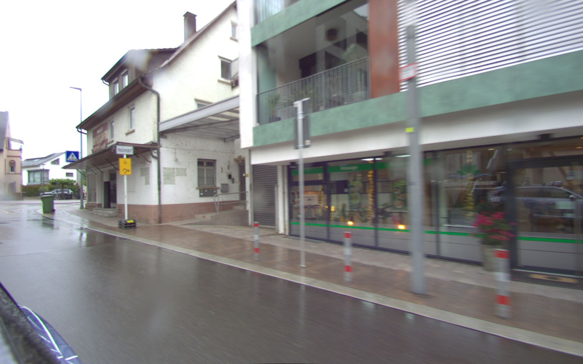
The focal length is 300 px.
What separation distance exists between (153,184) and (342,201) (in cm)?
780

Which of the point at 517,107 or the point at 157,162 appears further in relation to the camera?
the point at 157,162

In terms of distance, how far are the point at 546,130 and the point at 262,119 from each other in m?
6.42

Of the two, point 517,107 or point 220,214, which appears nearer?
point 517,107

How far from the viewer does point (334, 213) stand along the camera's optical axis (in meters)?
9.21

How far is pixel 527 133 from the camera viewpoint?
17.6 ft

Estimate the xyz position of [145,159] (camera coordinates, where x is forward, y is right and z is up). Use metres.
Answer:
(12.37, -5.77, 0.84)

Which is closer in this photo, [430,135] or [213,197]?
[430,135]

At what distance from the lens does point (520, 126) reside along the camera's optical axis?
4.90m

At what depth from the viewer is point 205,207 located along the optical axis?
1392 cm

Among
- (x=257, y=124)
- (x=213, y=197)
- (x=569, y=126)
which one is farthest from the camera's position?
(x=213, y=197)

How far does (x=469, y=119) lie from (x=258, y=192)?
31.8ft

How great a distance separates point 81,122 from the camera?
20.9 metres

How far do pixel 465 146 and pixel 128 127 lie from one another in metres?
14.4

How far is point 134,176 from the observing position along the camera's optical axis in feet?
45.6

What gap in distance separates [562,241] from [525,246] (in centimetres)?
54

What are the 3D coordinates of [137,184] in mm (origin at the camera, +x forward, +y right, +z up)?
(13618, -6737, -142)

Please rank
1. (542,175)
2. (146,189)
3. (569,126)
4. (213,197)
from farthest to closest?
(213,197) > (146,189) > (542,175) > (569,126)

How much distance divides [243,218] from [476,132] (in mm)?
10479

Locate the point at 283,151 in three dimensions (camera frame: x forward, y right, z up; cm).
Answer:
(831, -9, 79)

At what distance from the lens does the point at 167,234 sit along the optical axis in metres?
12.6

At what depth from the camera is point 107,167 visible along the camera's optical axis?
1690 centimetres

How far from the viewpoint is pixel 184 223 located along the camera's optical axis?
488 inches
